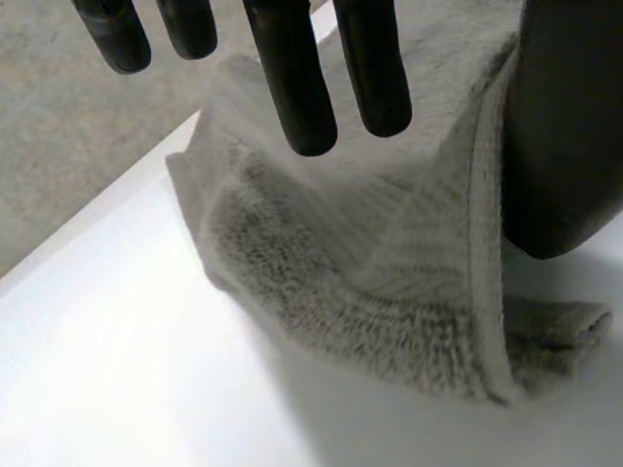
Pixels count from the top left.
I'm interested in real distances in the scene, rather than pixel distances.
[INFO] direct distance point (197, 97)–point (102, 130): 11.1 centimetres
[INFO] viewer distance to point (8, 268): 61.6 centimetres
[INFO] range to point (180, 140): 57.9 centimetres
